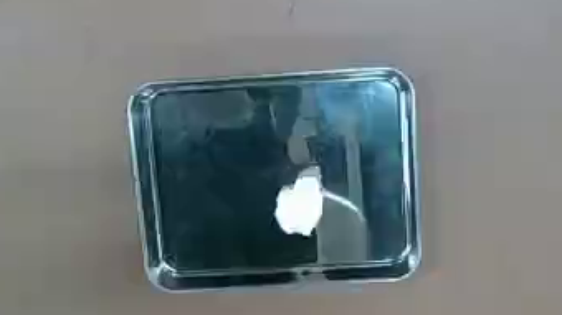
A gripper closing on the crumpled white scrap near (300, 205) needs an opening of about four centimetres.
The camera is separated from the crumpled white scrap near (300, 205) by sixty-one centimetres.
At its longest, the crumpled white scrap near (300, 205) measures roughly six centimetres.
